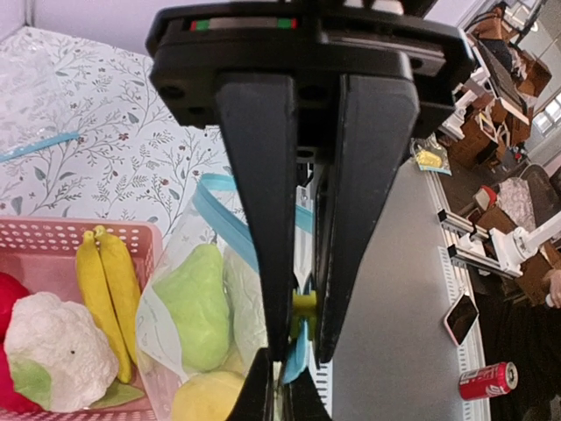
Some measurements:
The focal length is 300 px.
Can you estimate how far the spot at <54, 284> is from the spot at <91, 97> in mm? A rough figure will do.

About 353 mm apart.

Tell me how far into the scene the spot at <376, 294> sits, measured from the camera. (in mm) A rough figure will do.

Its depth is about 498 mm.

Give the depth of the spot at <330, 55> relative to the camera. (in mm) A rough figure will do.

Somewhere near 65 mm.

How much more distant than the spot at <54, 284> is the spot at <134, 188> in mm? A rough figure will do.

124 mm farther.

